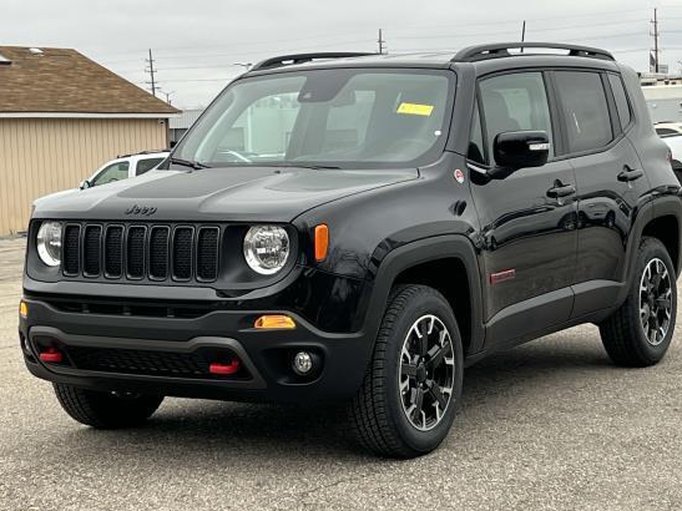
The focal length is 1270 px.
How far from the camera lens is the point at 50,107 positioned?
95.4 feet

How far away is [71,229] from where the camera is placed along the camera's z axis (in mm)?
5802

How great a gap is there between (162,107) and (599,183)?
25534 mm

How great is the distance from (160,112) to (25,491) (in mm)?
26734

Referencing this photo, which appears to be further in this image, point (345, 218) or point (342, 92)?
point (342, 92)

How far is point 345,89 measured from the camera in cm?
667

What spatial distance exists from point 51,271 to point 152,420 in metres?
1.31

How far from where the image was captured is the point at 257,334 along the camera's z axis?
526 cm

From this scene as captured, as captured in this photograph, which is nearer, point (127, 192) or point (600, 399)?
point (127, 192)

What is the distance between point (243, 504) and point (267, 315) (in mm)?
769

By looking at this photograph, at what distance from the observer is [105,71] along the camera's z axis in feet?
111

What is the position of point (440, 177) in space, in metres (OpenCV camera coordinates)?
(0.47, -0.37, 6.06)

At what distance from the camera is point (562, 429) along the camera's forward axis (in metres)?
6.30

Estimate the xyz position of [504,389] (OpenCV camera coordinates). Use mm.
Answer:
(949, 779, 7388)

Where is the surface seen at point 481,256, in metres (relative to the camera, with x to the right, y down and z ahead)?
(0.68, 0.00, 6.18)

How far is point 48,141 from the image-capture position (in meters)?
29.2

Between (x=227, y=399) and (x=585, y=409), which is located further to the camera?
(x=585, y=409)

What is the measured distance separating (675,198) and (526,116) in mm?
1741

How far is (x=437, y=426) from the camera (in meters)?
5.85

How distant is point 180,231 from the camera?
5.47m

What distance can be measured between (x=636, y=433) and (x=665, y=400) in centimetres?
84
